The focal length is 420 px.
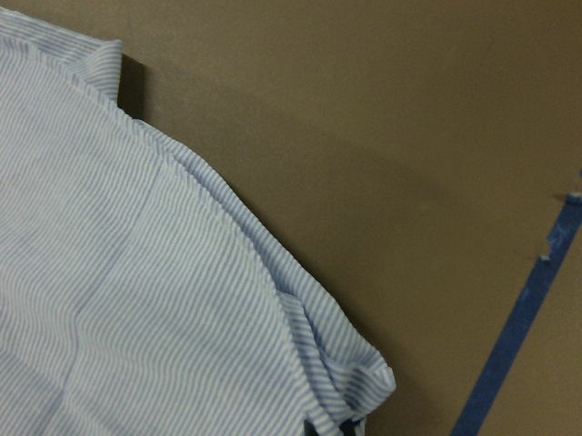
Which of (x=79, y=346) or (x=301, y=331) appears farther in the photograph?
(x=79, y=346)

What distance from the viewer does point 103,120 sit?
205 millimetres

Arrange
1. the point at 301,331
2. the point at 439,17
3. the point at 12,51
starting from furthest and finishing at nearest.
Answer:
the point at 12,51 > the point at 439,17 > the point at 301,331

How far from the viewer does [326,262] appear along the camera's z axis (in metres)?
0.201

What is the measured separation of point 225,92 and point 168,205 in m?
0.065

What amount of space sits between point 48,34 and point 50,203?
0.314 feet

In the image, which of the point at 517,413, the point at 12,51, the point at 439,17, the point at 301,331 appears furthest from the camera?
the point at 12,51

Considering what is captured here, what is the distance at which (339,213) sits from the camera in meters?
0.202

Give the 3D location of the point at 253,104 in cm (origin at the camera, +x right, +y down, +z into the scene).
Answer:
(-2.0, -5.7, 21.3)

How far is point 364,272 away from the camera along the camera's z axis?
0.198 m

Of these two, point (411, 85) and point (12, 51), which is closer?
point (411, 85)

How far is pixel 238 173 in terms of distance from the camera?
0.690ft

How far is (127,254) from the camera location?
0.198m

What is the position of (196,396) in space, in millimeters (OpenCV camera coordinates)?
(-39, 73, 171)

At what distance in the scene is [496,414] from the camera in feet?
0.604

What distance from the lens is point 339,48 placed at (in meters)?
0.209

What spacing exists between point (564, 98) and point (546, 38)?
0.030m

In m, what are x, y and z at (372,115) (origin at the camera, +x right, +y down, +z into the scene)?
(0.039, -0.049, 0.204)

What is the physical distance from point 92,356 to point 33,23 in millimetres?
181

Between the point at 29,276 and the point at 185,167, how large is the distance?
3.54 inches

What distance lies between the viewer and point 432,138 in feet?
0.651

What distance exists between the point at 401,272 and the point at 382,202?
3.4 centimetres

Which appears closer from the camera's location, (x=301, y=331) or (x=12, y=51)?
(x=301, y=331)
